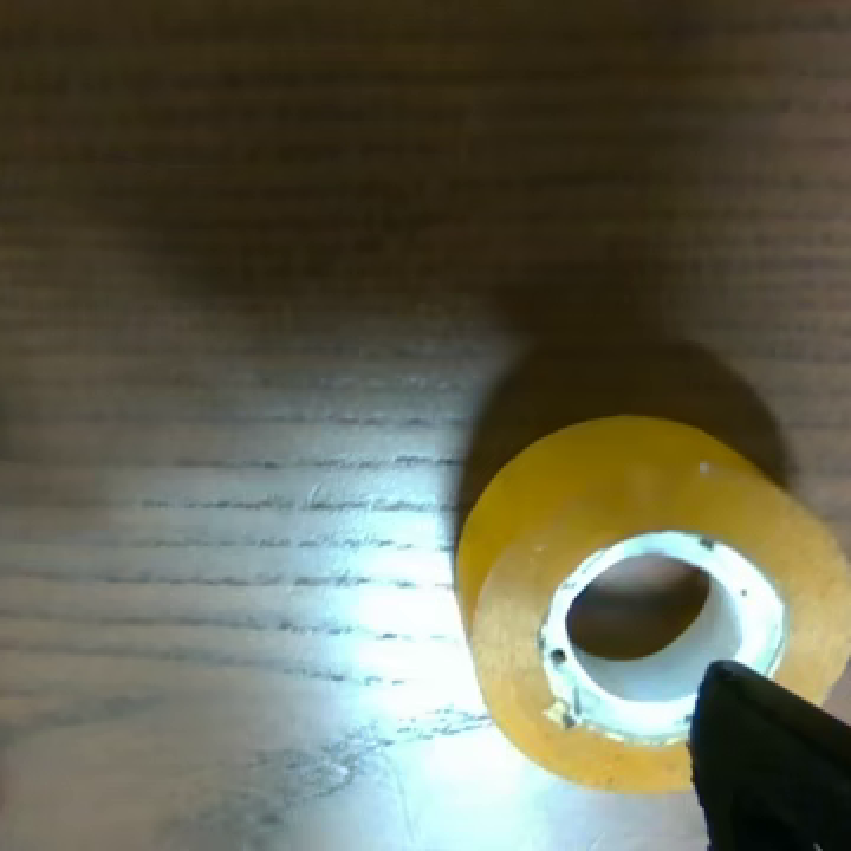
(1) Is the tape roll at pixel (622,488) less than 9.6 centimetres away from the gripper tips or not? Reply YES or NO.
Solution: YES
